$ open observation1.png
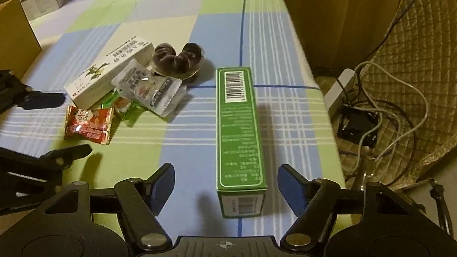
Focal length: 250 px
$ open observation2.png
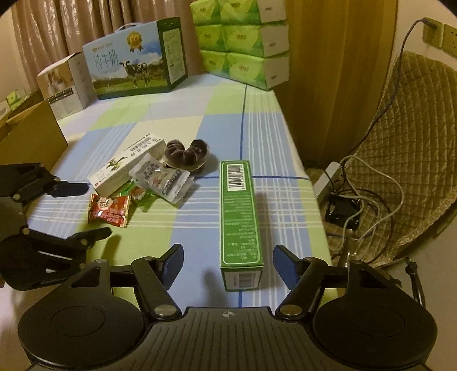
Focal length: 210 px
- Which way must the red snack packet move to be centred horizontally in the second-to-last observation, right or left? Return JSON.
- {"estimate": "right"}
